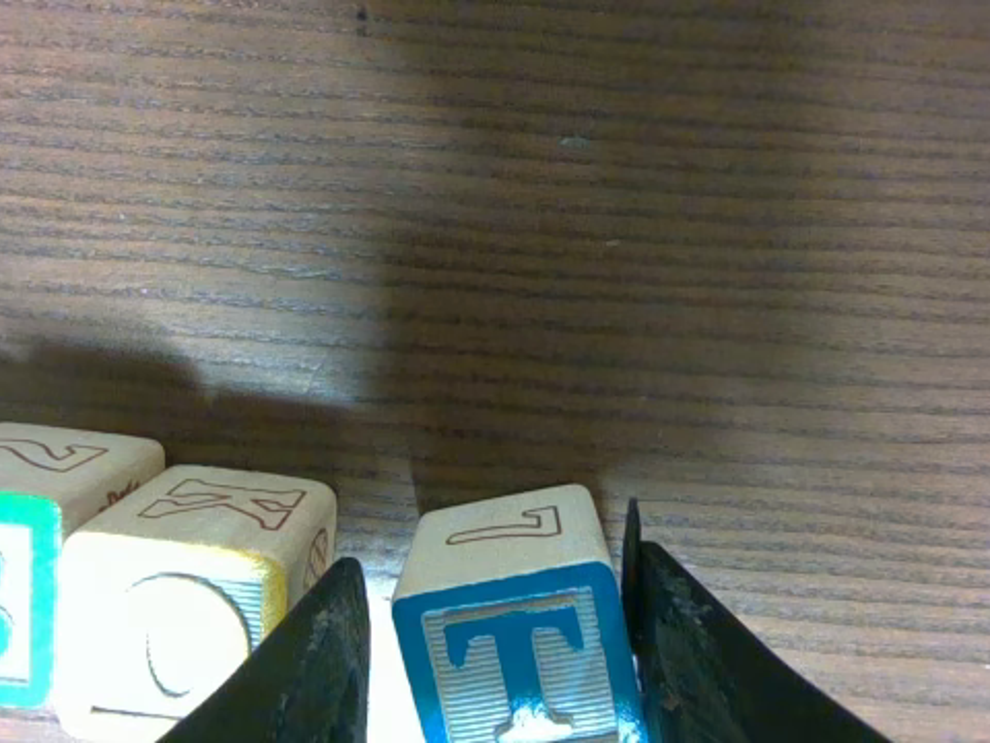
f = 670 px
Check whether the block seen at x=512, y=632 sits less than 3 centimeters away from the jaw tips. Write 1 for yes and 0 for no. 1
